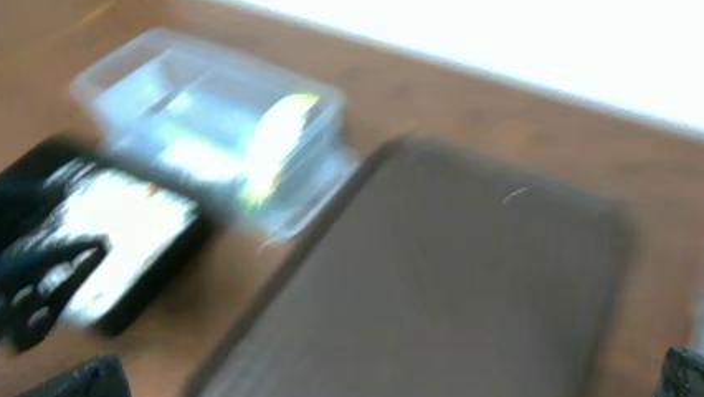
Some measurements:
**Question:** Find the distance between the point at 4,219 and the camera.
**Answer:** about 0.403 m

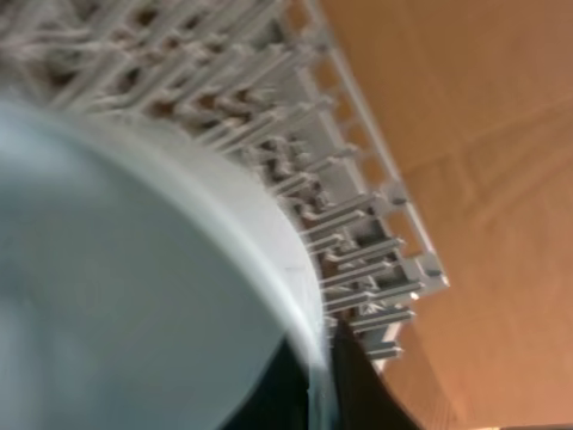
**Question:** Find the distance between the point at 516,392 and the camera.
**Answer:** about 0.526 m

